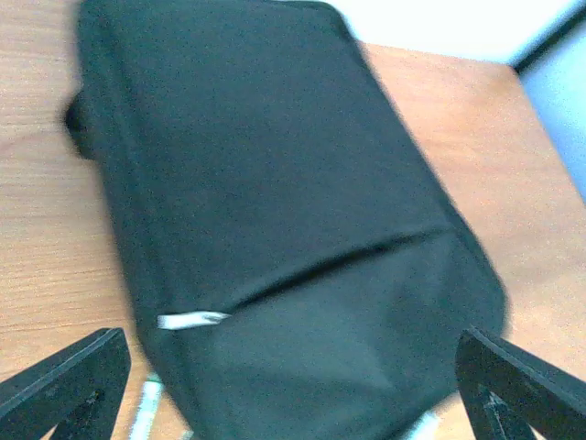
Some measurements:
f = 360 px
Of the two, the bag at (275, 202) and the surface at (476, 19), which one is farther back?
the surface at (476, 19)
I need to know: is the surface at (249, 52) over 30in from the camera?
no
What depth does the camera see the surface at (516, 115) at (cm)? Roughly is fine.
about 63cm
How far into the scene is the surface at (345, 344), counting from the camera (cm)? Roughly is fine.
about 24cm
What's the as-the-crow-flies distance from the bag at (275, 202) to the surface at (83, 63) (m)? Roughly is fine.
about 0.18m
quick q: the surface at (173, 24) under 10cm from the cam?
no
